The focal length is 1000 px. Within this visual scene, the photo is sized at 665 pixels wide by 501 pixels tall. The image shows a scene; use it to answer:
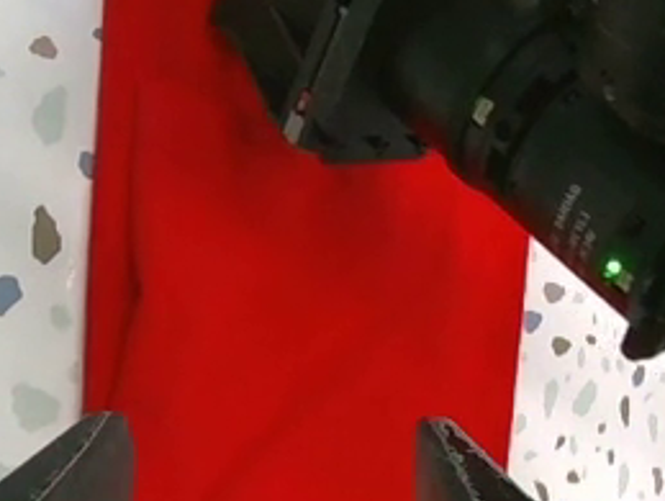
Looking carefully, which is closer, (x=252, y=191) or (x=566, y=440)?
(x=252, y=191)

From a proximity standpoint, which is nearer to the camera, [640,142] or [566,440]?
[640,142]

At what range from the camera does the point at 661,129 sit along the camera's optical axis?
8.77 inches

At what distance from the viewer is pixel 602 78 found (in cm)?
22.9

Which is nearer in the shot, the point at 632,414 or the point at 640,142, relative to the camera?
the point at 640,142

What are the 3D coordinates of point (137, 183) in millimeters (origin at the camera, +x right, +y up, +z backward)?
(-70, 24, -359)

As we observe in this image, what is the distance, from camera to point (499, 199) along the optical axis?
0.915 ft

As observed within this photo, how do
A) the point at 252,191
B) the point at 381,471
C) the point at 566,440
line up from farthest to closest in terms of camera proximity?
the point at 566,440
the point at 381,471
the point at 252,191

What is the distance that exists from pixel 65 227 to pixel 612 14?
0.676ft

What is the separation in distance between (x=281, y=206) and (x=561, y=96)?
0.170m

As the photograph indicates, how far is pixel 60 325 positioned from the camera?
0.345m

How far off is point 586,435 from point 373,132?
324 mm

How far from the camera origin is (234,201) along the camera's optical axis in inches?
15.35

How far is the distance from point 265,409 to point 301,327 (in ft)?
0.123

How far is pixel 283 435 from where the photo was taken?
40.4 cm

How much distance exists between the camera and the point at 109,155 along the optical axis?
35.6 centimetres

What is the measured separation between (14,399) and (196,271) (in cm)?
8.1

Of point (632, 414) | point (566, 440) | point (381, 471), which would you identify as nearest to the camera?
point (381, 471)

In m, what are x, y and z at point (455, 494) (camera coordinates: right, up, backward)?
(0.014, -0.028, -0.113)

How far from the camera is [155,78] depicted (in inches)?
14.48

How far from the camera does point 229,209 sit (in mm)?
387

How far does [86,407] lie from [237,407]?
6.4cm

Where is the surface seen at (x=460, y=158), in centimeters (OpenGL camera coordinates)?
(3.6, 2.6, -28.3)
